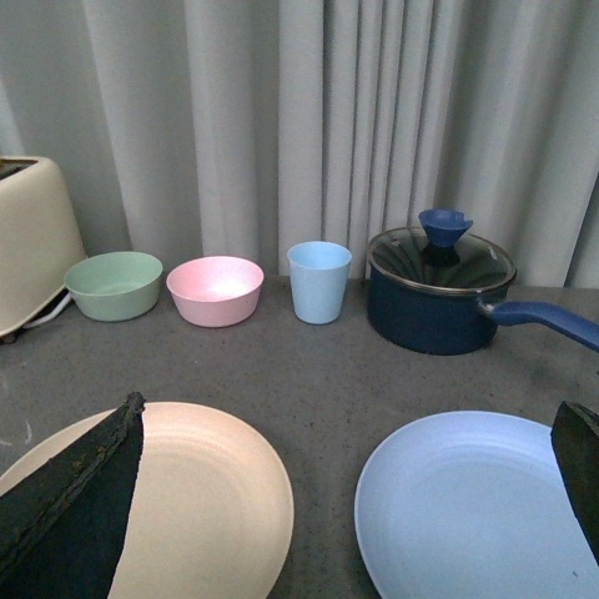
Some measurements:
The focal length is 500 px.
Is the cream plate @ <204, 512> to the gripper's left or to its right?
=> left
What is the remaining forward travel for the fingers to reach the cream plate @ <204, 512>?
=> 16.3 centimetres
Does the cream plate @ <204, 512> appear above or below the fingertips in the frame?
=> below
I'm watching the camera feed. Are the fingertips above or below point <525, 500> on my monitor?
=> above
